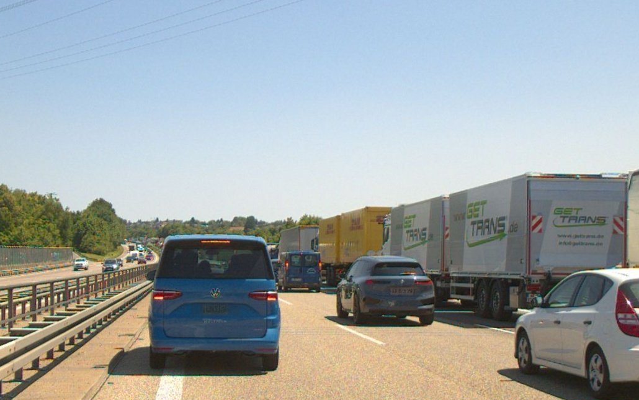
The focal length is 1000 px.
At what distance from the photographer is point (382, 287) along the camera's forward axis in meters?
24.9

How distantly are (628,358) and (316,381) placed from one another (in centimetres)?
390

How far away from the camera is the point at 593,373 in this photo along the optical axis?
1238cm

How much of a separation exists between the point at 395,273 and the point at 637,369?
13607 millimetres

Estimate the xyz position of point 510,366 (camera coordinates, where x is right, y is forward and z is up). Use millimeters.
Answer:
(2894, 15457, -2415)

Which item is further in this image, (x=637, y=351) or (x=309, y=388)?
(x=309, y=388)

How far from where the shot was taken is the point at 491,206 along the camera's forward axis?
28.5 meters

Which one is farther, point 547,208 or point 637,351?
point 547,208

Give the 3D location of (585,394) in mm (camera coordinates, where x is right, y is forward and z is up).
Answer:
(3177, 12245, -2221)

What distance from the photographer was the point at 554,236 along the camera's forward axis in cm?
2568

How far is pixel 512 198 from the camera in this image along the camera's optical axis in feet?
87.5

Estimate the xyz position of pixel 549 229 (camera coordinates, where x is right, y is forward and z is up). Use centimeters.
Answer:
(573, 2569, -72)

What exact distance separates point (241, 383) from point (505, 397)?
3.29m

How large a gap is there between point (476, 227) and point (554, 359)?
16475 mm

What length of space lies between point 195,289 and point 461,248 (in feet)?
62.7

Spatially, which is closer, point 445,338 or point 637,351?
point 637,351

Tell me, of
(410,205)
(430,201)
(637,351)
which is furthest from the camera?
(410,205)

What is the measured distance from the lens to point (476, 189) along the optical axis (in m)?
30.0

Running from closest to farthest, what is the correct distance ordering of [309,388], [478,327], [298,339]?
[309,388]
[298,339]
[478,327]

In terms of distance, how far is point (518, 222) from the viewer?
1039 inches

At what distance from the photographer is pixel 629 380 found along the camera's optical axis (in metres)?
11.5

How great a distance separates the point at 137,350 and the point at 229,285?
4.38m

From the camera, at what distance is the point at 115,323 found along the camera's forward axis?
2288 cm
